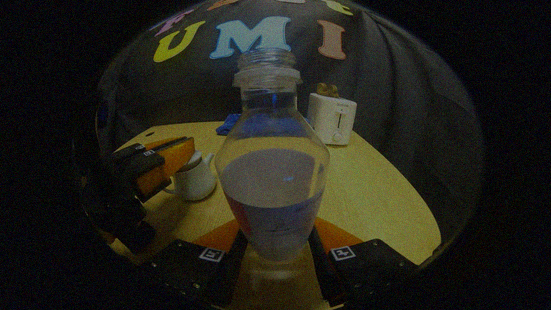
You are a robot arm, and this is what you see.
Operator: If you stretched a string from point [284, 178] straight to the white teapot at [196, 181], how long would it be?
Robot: 188 millimeters
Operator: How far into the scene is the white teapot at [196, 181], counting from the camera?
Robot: 190 millimeters
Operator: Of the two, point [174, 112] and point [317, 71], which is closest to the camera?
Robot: point [317, 71]
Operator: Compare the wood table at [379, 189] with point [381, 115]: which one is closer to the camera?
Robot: the wood table at [379, 189]
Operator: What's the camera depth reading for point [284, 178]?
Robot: 61 millimeters
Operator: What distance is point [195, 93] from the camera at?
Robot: 488 millimeters
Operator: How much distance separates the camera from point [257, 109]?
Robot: 68 millimeters
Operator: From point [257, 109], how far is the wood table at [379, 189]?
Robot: 300 millimeters
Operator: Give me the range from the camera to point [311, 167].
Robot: 64 millimeters
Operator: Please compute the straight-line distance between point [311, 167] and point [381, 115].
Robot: 677 millimeters
